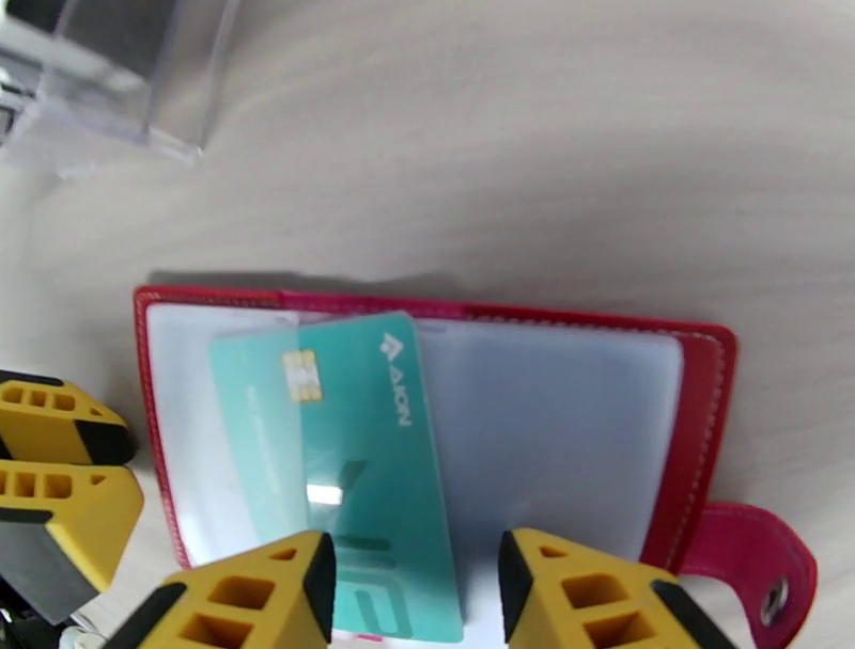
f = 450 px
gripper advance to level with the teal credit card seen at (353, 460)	1.3 centimeters
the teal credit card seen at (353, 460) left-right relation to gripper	left
